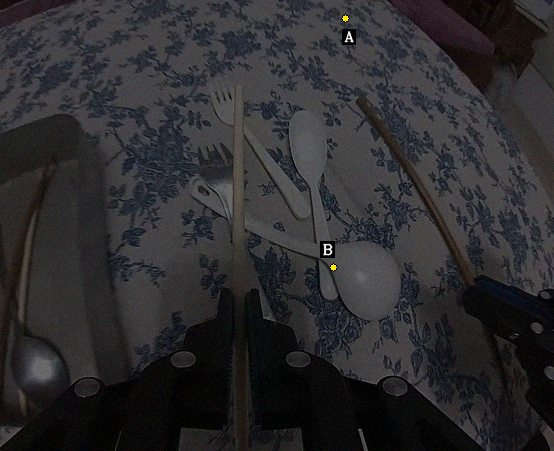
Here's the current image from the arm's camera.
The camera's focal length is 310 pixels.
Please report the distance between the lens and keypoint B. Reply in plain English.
Looking through the camera, keypoint B is about 20 centimetres away.
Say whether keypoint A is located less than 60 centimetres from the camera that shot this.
yes
